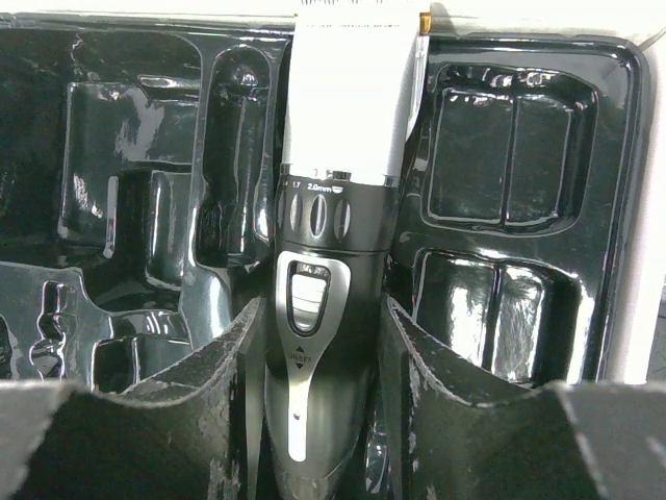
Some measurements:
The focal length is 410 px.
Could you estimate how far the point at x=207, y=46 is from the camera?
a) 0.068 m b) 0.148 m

b)

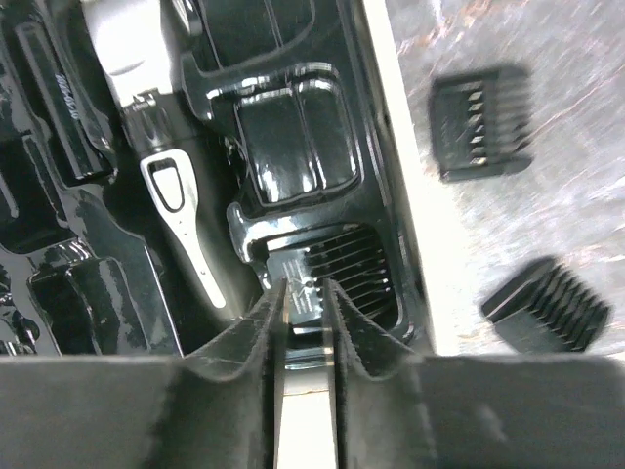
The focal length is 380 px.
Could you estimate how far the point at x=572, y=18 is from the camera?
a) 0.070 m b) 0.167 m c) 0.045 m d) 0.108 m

b)

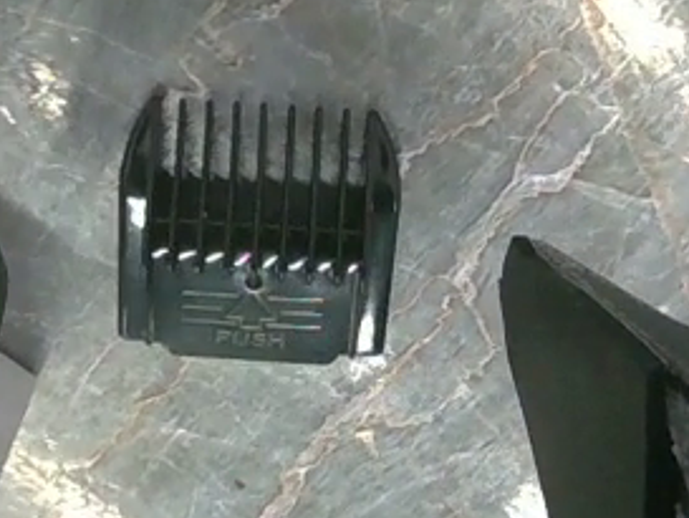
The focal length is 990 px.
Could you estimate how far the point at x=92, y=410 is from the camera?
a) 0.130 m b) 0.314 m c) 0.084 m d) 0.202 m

d)

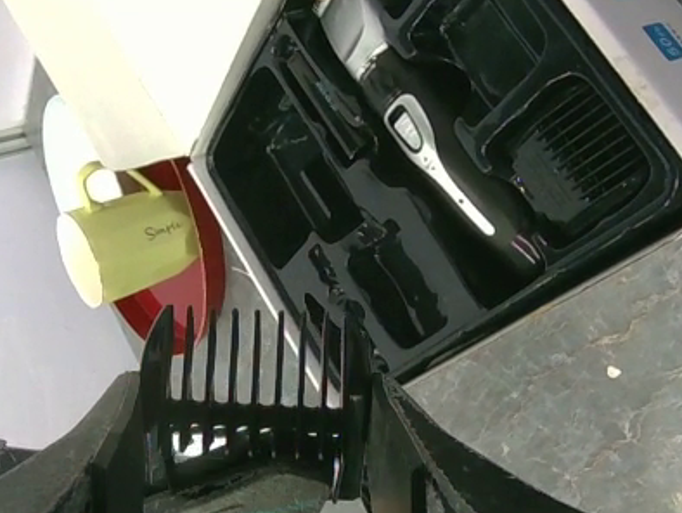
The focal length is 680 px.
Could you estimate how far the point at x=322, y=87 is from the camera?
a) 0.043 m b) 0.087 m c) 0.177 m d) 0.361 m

d)

